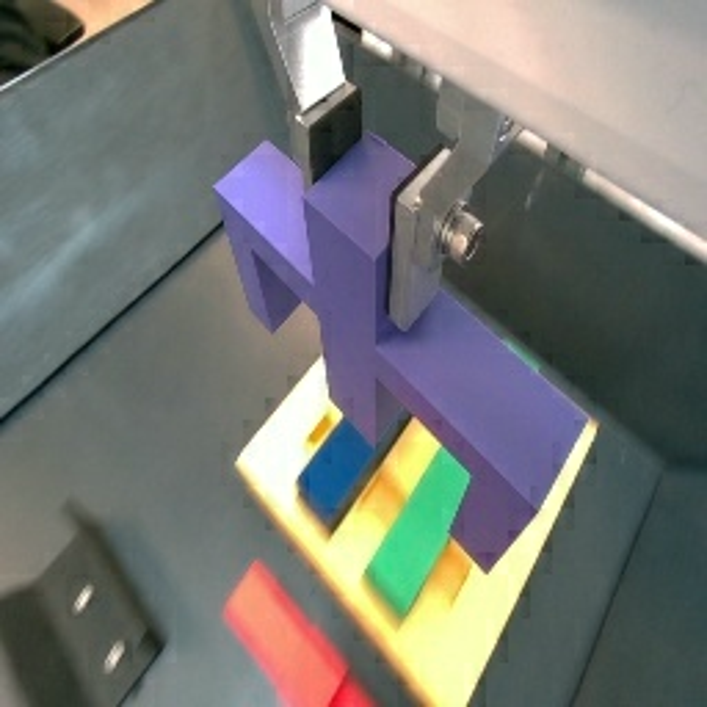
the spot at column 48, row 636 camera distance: 36 cm.
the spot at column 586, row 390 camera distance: 45 cm.
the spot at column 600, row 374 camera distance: 44 cm.
